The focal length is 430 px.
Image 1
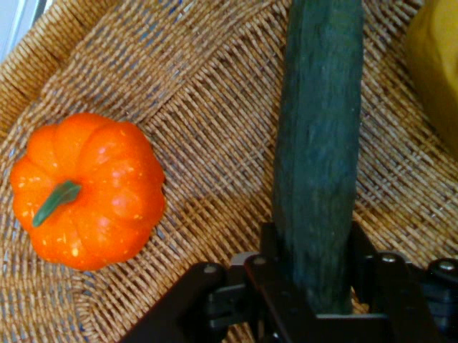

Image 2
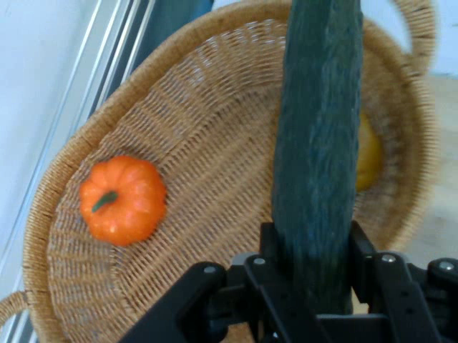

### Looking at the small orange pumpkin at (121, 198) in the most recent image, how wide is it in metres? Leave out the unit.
0.075

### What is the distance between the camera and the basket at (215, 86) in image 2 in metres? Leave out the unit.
0.420

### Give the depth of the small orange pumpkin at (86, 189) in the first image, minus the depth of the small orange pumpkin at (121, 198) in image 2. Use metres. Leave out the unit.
-0.167

